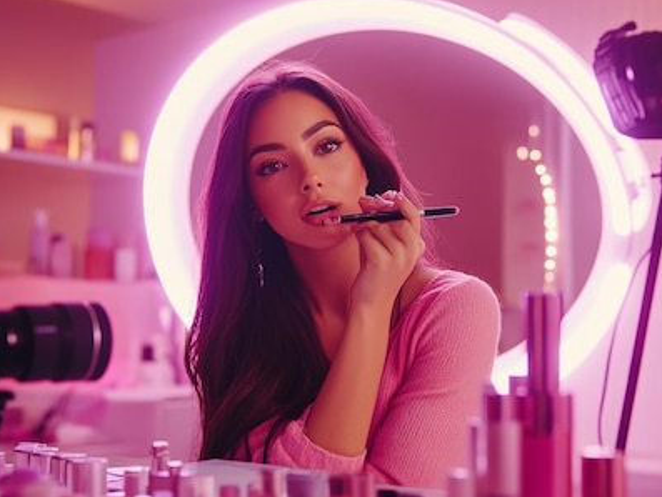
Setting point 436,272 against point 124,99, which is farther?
point 124,99

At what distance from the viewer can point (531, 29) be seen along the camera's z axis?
1.18 metres

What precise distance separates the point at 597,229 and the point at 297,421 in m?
0.68

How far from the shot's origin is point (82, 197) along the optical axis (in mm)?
2770

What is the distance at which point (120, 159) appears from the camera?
2.67 m

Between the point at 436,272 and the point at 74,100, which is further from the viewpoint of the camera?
the point at 74,100

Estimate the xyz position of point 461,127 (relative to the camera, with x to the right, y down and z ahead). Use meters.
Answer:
(0.20, -0.19, 1.56)

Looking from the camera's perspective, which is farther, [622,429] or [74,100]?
[74,100]

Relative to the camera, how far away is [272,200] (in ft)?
3.76

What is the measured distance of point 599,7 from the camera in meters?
1.84

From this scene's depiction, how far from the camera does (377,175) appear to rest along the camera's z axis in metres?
1.15

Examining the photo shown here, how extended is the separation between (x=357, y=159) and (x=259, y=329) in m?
0.23

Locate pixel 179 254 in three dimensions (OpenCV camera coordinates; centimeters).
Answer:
(-20, 1, 131)

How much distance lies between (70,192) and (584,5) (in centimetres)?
150

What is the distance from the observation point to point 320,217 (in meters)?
1.11

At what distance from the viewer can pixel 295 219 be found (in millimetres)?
1132

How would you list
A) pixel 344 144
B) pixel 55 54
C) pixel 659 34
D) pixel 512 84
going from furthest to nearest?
1. pixel 55 54
2. pixel 512 84
3. pixel 344 144
4. pixel 659 34

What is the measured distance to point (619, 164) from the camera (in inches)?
50.7

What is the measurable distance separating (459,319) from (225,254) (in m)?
0.30

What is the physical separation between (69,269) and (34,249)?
0.32 ft

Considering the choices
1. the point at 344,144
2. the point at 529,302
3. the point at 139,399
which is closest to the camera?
the point at 529,302

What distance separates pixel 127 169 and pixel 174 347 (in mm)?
513

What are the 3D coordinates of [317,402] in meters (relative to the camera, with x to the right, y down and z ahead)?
(-0.01, 0.16, 1.05)
